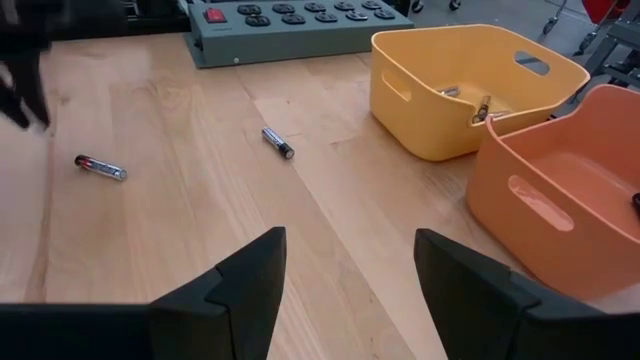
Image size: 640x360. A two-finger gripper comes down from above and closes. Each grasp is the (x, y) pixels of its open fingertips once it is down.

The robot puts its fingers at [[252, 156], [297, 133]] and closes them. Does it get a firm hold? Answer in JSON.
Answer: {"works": true}

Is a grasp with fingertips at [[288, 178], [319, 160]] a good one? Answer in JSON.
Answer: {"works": false, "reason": "misses"}

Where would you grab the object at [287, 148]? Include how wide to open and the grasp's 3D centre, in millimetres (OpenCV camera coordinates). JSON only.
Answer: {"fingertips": [[253, 156], [297, 134]], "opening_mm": 53, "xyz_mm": [-43, -34, 308]}

